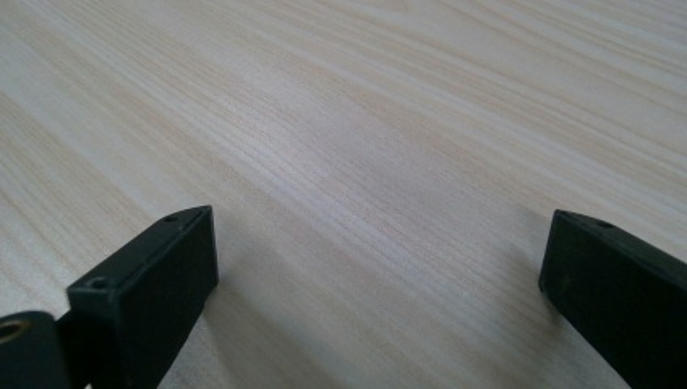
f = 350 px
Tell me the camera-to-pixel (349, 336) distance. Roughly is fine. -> 0.09 meters
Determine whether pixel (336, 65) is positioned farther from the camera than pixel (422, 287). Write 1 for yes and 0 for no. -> 1
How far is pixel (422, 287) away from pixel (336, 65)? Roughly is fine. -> 0.09 meters
